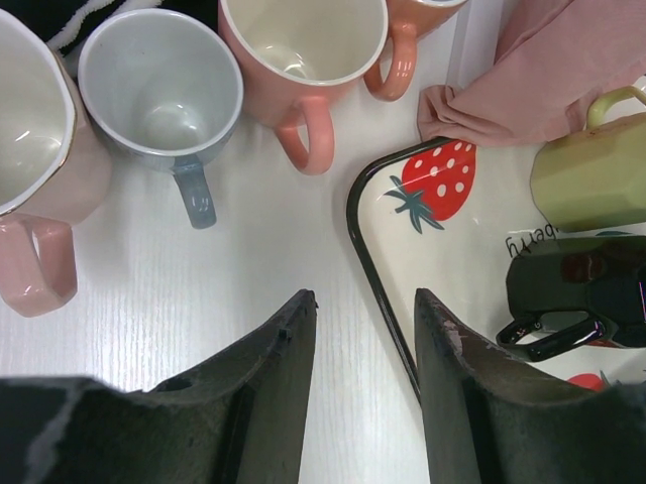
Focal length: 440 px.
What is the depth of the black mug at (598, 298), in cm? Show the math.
Real size ≈ 7.1 cm
Opposite edges: (591, 237), (605, 345)
Size in the image = √((605 - 591)² + (345 - 237)²) = 109 px
Distance from the camera = focal length × real size / size in the image = 440 × 7.1 / 109 = 28.7 cm
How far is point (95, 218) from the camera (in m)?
0.26
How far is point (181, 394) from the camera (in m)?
0.07
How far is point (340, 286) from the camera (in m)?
0.31
